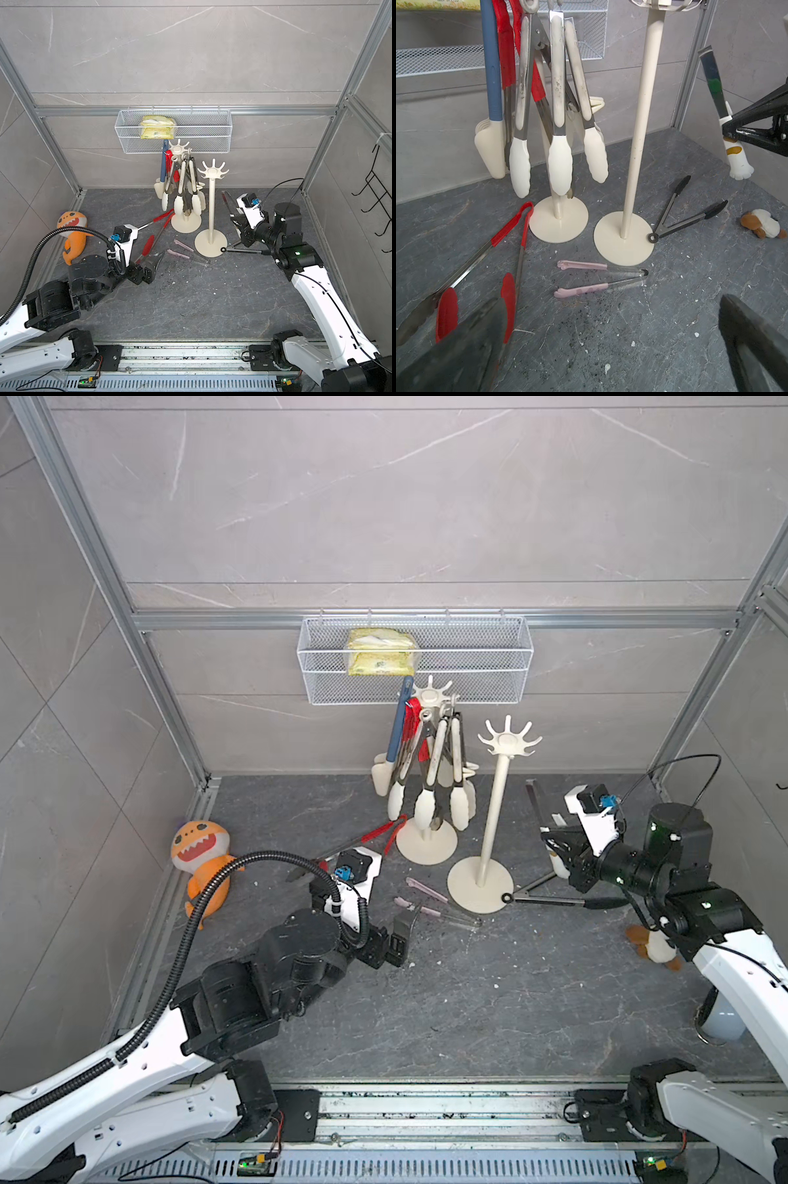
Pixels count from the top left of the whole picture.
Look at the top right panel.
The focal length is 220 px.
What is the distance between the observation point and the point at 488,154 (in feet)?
1.180

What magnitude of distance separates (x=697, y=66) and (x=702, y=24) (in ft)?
0.380

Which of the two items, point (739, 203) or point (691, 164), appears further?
point (691, 164)

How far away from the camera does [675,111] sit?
2.797 feet

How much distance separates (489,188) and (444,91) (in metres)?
0.229

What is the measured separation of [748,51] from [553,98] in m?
0.658

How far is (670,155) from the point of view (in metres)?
0.732

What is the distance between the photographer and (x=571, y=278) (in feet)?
1.458

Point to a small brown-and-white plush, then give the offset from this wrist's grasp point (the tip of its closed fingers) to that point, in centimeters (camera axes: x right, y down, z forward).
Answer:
[761,223], offset (39.9, 1.5, 39.6)

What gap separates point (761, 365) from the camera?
6.8 centimetres

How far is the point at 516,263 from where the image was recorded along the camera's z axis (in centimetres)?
46.9

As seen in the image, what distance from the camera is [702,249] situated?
48.4 centimetres

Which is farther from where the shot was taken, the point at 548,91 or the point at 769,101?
the point at 548,91

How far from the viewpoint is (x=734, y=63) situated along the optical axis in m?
0.637

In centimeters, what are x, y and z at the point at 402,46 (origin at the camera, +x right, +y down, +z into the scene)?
(-34.8, -25.8, 42.9)

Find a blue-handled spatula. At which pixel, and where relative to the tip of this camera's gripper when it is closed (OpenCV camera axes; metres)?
(492, 67), offset (-0.136, -0.202, 0.193)

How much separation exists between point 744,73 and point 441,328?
3.016ft

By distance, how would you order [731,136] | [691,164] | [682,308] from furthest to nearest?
[691,164] → [682,308] → [731,136]

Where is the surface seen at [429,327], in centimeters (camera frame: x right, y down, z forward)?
(-26.2, 20.0, 39.2)
